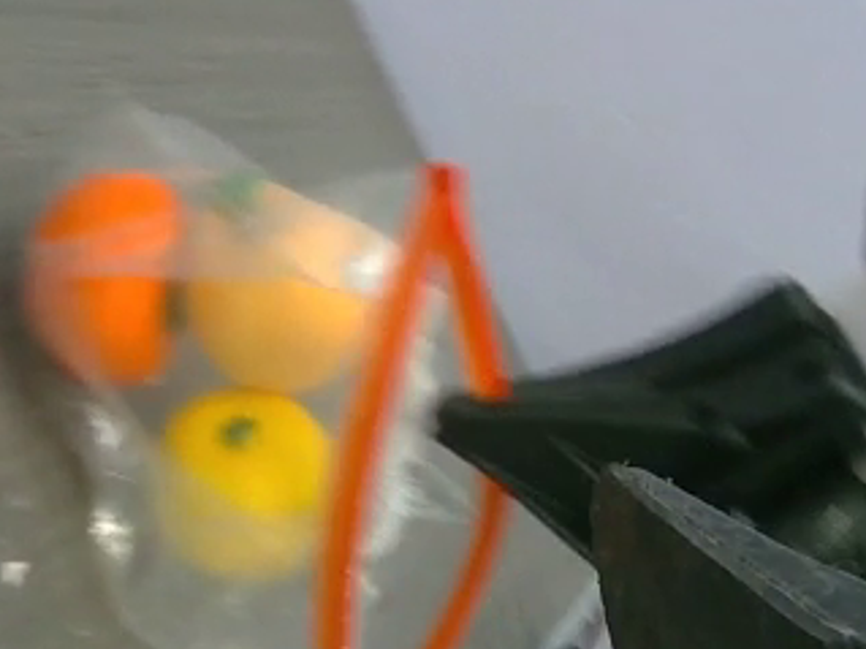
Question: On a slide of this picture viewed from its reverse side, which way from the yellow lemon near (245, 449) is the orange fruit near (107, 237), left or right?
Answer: Right.

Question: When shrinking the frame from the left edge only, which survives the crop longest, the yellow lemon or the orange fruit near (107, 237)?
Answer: The yellow lemon.

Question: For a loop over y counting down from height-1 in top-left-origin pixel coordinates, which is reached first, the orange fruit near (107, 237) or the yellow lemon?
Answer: The yellow lemon.

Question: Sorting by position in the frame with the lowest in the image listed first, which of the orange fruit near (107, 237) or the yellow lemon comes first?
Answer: The yellow lemon.

